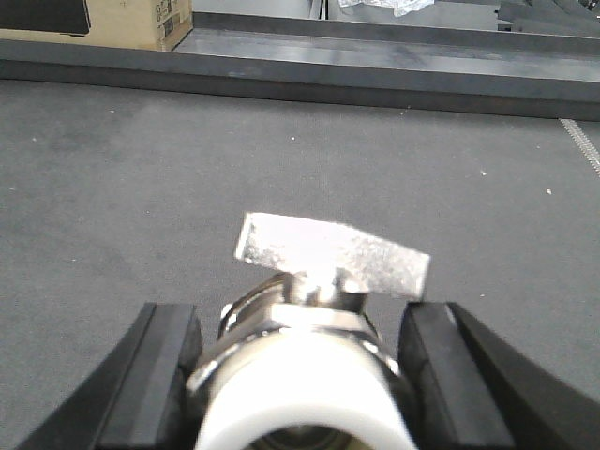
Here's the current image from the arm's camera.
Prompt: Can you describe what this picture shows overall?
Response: A shiny metal fitting with a flat silver piece on top is between two black gripper fingers at the bottom of the view. Behind it is a wide dark grey surface with small specks on it, bordered at the far side by a dark rail. Part of a cardboard box is visible beyond the rail at the top left.

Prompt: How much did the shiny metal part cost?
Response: The photo doesn't show what it cost, so I can't tell.

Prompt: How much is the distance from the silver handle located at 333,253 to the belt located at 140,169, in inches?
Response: 26.0 inches

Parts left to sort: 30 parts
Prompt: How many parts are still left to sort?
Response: There are 30 parts left to sort.

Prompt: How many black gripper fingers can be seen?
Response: There are two black gripper fingers in view.

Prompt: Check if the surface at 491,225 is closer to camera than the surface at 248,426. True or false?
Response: False

